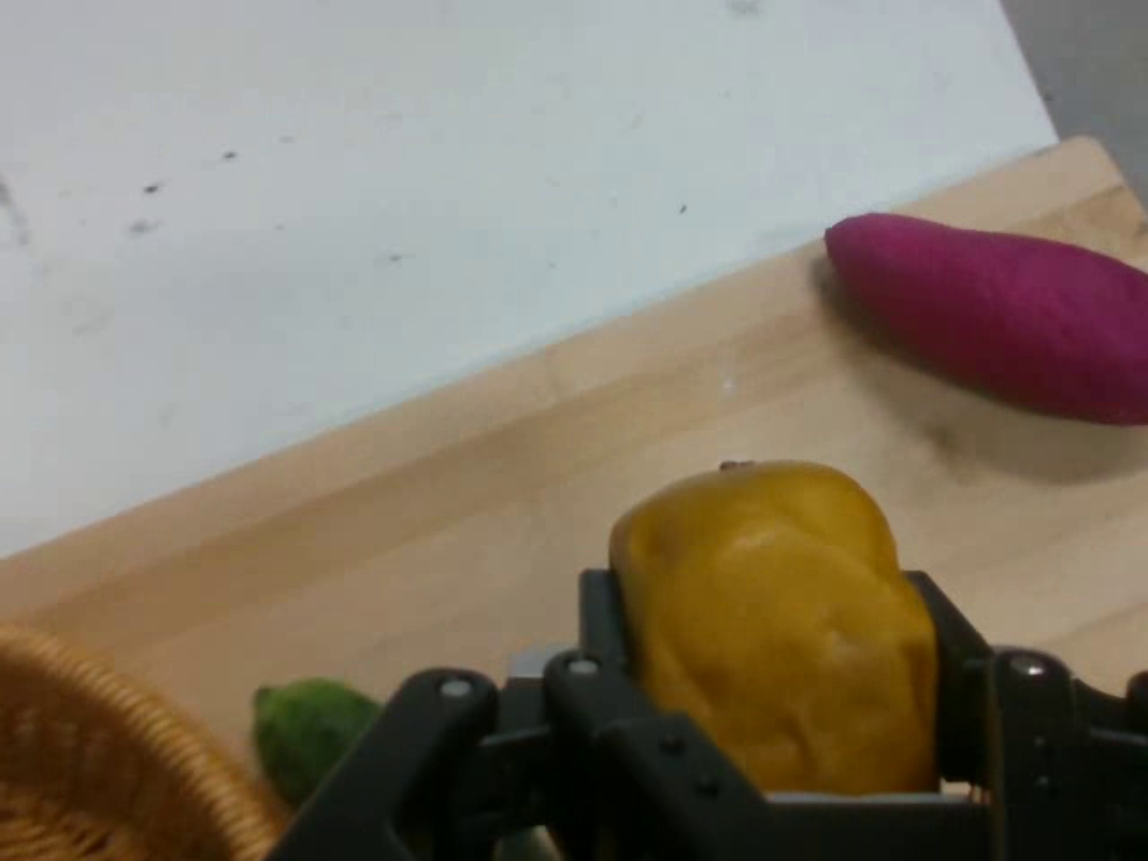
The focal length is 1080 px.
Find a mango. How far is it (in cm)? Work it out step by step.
Pixel: (775, 619)
Edge pixels: (632, 638), (931, 623)
Apparent span = sqrt((931 - 632)^2 + (638 - 623)^2) = 299 px
Real span ≈ 4.2 cm
Distance = focal length * real span / apparent span = 1080 * 4.2 / 299 = 15.2 cm
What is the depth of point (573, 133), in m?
0.382
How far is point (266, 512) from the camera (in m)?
0.342
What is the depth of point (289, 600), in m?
0.332
